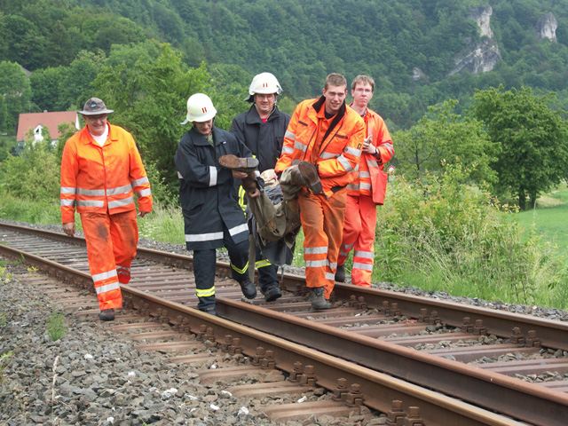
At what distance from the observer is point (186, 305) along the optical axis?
7.16 metres

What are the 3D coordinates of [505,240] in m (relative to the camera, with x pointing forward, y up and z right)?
(8.44, -0.36, 2.84)

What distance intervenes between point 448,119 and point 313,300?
186 feet

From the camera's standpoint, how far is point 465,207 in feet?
31.8

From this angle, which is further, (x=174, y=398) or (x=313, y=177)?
(x=313, y=177)

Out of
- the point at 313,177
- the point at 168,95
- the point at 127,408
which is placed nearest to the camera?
the point at 127,408

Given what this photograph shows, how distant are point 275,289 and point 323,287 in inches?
24.2

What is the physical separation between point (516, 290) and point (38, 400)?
5.35 m

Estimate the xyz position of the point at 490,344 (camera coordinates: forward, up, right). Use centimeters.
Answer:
(515, -103, 161)

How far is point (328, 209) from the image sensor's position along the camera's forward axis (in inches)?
257

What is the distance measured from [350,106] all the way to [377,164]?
2.45ft

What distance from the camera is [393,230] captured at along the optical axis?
384 inches

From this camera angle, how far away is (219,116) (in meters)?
26.0

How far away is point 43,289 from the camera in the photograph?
894 centimetres

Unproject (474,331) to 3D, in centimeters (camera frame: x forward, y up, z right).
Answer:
(551, -99, 159)

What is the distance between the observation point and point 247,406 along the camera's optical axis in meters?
4.02

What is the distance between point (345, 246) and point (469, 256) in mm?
2176

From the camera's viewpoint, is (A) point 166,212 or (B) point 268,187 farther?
(A) point 166,212

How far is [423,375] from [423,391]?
761 millimetres

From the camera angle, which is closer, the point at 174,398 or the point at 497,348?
the point at 174,398

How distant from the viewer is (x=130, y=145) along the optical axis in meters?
6.85

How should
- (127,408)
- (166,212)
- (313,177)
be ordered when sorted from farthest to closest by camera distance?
(166,212) > (313,177) > (127,408)

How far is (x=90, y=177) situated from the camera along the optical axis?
21.6 ft
